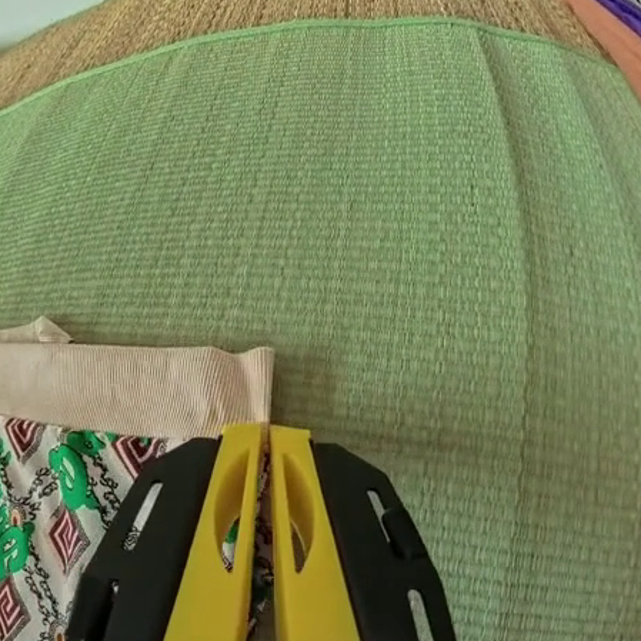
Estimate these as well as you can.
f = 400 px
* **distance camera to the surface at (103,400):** 23.2 centimetres
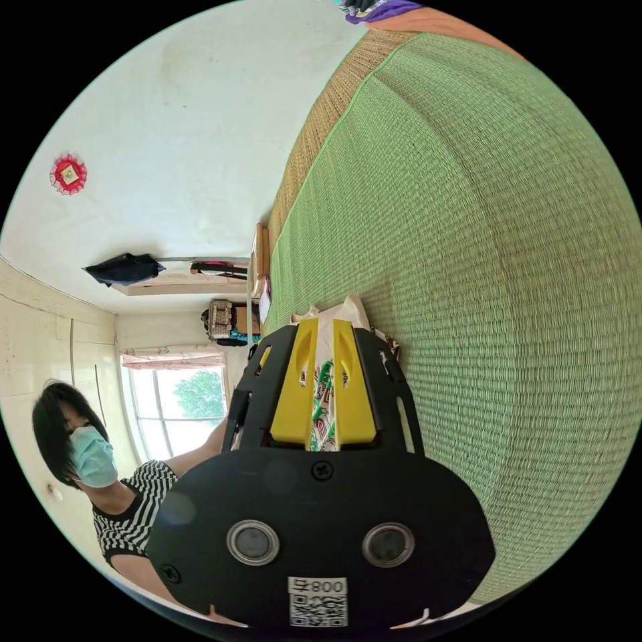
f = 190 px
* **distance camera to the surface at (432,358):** 14.6 centimetres
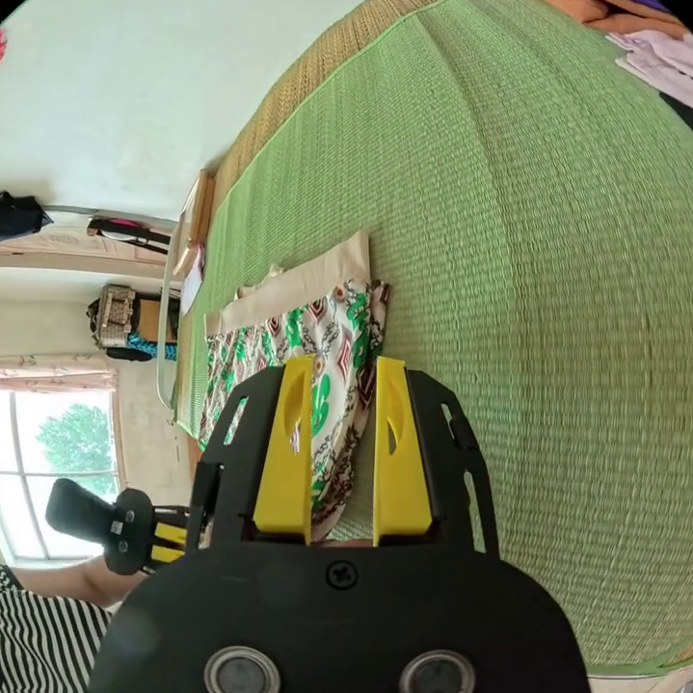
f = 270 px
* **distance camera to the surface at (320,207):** 34.4 centimetres
